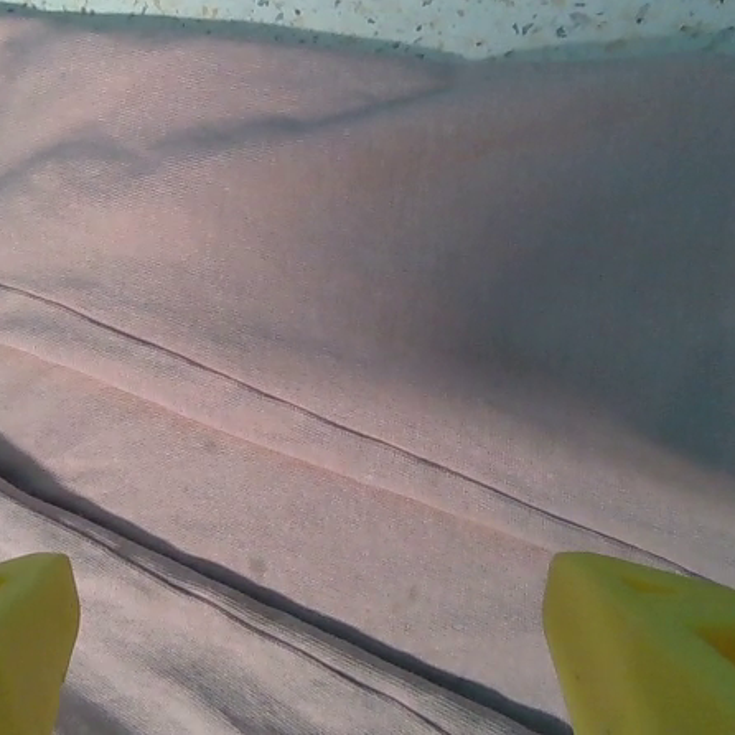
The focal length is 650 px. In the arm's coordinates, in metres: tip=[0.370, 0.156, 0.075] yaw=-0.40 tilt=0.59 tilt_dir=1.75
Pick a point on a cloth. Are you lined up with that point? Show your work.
Cloth: pixel (308, 340)
Where the gripper would land: (399, 499)
Gap right in the image ≈ -0.021 m
Gap up in the image ≈ 0.038 m
Image right, in the arm's axes = (cos(yaw), sin(yaw)) = (cos(-0.40), sin(-0.40)) = (0.921, -0.389)
Image up, in the arm's axes = (-sin(yaw), cos(yaw)) = (0.389, 0.921)
Move = gap right * image right + gap up * image up = -0.021 * (0.921, -0.389) + 0.038 * (0.389, 0.921) = (-0.005, 0.043) m
New position = tip + move = (0.370, 0.156) + (-0.005, 0.043) = (0.365, 0.199) m
Length of the move = sqrt((-0.005)^2 + 0.043^2) = 0.043 m
Lined up (within 0.02 m)? 0.043 >= 0.02, so no
